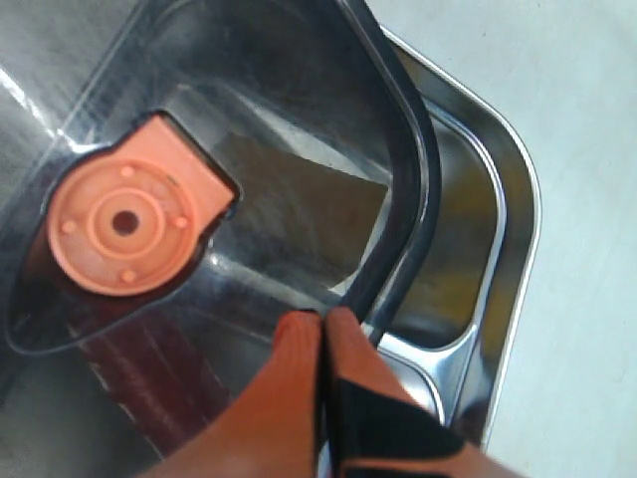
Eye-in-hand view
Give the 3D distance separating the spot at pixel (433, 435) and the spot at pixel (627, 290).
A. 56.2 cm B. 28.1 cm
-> B
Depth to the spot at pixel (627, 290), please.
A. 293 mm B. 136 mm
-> A
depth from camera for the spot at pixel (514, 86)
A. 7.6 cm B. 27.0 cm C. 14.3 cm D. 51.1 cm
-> B
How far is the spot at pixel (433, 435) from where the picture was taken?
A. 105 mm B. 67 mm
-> B
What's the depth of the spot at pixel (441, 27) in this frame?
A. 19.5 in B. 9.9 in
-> B
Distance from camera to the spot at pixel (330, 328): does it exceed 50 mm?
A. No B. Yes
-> B
